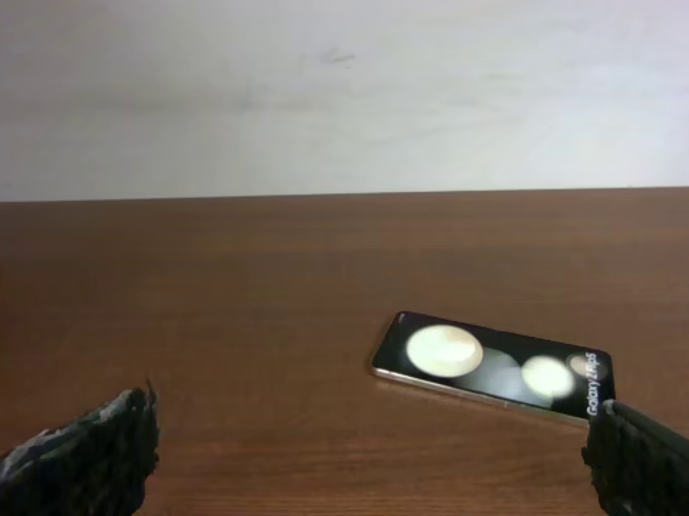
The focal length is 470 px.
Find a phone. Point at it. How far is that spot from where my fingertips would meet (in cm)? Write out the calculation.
Where the fingertips would meet: pixel (376, 423), depth ≈ 9.5 cm
Phone: pixel (510, 370), depth ≈ 33.0 cm
Ahead = object depth − fingertip depth = 33.0 − 9.5 = 23.5 cm
Right of the fingertips ≈ 9.2 cm
Down from the fingertips ≈ 4.5 cm
Total distance = √(ahead² + right² + down²) = √(23.5² + 9.2² + 4.5²) = 25.6 cm
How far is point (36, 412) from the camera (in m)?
0.318
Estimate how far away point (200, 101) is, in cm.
56.8
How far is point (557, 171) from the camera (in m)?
0.609
